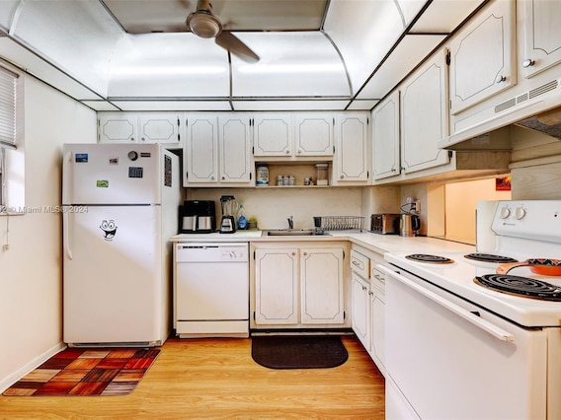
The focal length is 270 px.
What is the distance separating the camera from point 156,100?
247 cm

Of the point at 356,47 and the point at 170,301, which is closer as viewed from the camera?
the point at 356,47

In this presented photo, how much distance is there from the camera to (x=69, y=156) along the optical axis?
86.3 inches

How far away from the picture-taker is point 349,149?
2.82 metres

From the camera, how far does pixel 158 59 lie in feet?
7.41

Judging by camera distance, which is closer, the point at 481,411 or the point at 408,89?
the point at 481,411

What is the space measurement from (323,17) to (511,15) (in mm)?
1177

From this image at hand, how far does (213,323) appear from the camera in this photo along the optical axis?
2.43 metres

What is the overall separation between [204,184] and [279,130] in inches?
37.7

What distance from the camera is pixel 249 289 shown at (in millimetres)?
2469

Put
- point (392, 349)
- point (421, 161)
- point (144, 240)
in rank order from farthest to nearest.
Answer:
point (144, 240) > point (421, 161) > point (392, 349)

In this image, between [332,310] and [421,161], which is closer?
[421,161]

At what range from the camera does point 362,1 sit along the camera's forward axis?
1.71 meters

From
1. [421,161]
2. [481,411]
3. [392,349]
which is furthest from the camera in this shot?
[421,161]

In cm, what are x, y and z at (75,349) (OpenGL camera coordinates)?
(-173, -118, -225)

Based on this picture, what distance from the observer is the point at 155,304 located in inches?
88.7

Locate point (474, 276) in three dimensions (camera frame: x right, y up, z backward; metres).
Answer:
(0.71, -0.24, -0.99)

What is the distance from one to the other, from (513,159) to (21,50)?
3.03m

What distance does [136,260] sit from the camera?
88.0 inches

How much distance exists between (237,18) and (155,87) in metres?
0.98

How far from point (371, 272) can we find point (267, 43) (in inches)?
76.4

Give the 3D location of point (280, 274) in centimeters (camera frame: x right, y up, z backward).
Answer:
(0, -60, -248)

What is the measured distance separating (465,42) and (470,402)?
1689mm
